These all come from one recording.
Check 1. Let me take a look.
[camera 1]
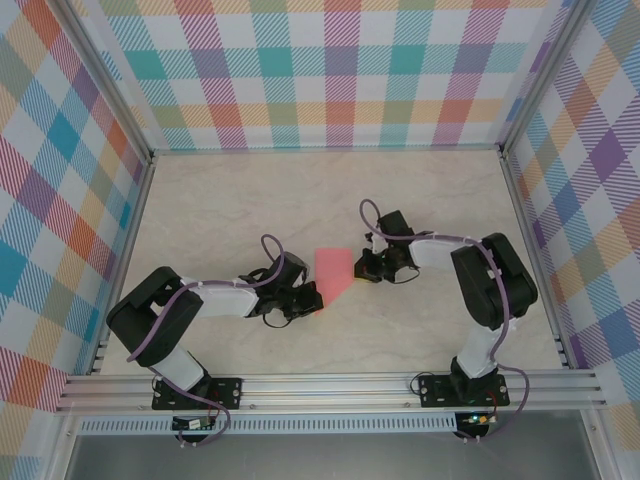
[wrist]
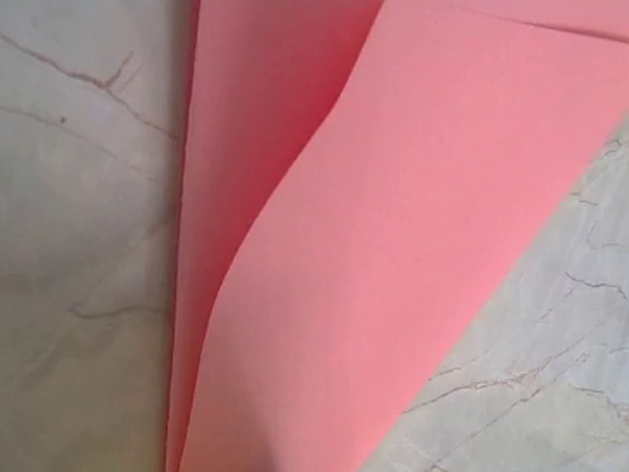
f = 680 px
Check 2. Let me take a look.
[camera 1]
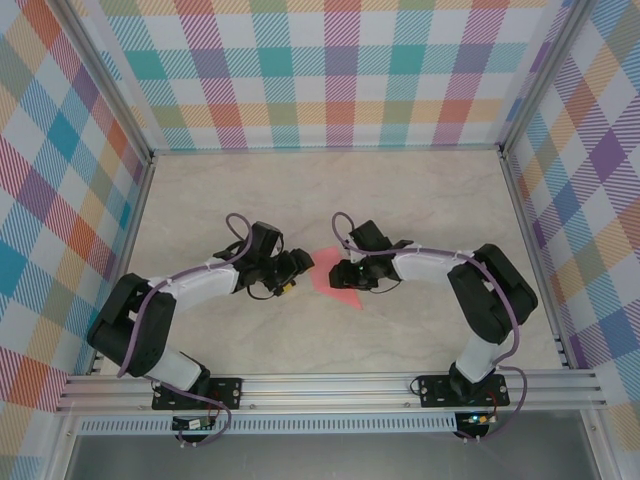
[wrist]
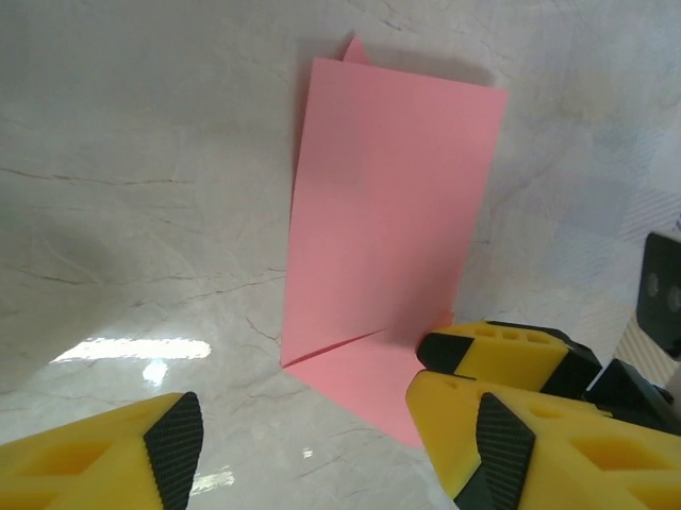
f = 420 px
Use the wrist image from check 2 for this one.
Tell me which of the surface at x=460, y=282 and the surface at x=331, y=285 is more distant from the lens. surface at x=460, y=282
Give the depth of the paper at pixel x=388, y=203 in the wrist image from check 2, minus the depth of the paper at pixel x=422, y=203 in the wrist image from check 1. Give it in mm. 61
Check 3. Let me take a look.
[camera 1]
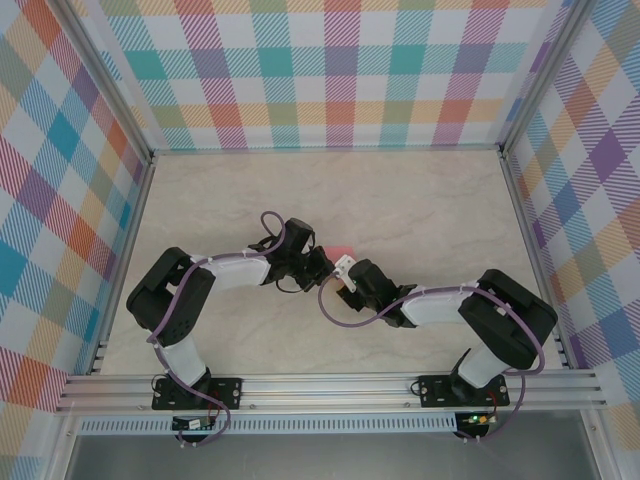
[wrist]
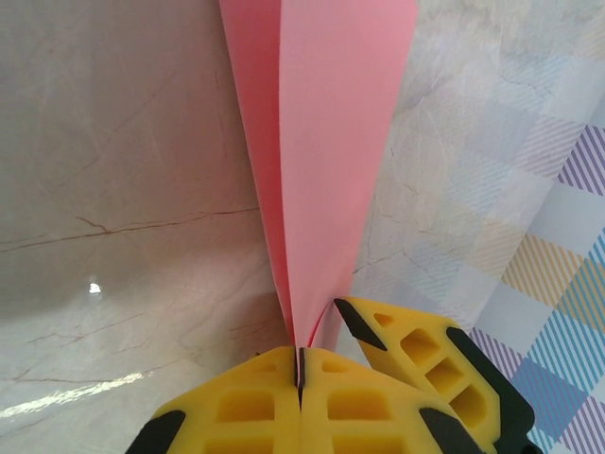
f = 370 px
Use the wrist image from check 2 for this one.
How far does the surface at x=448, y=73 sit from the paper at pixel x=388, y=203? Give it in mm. 53
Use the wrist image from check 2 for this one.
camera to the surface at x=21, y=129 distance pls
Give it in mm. 80
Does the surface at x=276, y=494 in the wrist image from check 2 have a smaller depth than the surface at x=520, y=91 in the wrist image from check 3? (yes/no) Yes
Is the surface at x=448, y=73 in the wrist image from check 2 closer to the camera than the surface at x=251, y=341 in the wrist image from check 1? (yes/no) No
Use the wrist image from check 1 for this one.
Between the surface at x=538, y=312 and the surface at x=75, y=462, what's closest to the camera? surface at x=75, y=462
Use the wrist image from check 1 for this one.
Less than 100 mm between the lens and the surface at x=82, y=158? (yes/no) Yes
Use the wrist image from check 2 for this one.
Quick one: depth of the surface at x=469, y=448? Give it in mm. 137
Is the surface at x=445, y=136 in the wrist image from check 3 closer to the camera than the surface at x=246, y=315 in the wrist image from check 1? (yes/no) No
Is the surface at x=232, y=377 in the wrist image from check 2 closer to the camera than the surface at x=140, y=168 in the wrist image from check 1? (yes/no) No
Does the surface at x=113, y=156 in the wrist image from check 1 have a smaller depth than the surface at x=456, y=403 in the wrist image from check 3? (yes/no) Yes
